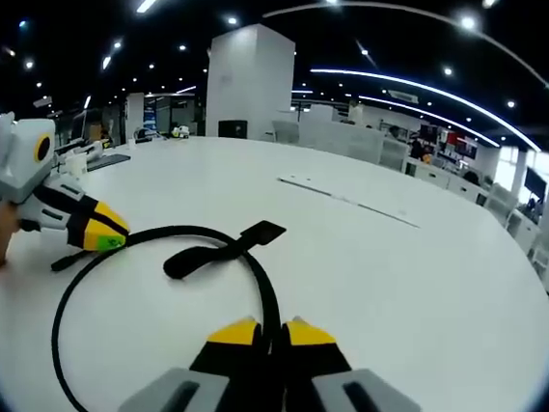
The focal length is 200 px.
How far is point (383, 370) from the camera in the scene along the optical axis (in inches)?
3.22

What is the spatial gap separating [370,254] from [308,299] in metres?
0.104

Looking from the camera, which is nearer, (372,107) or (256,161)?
(256,161)

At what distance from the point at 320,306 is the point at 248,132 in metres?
2.943

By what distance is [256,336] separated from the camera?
82 mm

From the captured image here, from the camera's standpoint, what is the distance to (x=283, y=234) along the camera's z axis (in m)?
0.228

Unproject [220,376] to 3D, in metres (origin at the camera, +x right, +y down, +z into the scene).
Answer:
(-0.019, 0.059, 0.050)

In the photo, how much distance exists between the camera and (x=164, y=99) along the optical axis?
17.070 feet

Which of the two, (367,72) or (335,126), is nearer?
(335,126)

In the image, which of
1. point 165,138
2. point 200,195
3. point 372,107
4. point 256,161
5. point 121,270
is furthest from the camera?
point 372,107

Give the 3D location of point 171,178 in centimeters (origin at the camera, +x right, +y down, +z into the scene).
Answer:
(-22.4, -6.3, 40.1)

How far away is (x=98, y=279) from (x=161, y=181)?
297 millimetres

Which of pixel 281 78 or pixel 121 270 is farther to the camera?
pixel 281 78

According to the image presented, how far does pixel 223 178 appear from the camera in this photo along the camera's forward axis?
41.5cm

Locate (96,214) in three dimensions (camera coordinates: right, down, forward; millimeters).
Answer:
(-186, 4, 151)

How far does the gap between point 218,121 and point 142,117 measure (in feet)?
14.313

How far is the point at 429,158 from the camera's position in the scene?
235.1 cm

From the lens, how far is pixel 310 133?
1098mm

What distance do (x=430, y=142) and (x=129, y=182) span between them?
535.2cm

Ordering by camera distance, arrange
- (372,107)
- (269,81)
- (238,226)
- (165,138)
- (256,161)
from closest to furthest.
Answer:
1. (238,226)
2. (256,161)
3. (165,138)
4. (269,81)
5. (372,107)

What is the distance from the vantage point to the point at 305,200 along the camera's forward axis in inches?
13.18

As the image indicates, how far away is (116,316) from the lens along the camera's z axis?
99 millimetres

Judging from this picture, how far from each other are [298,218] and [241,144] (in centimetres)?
82.6
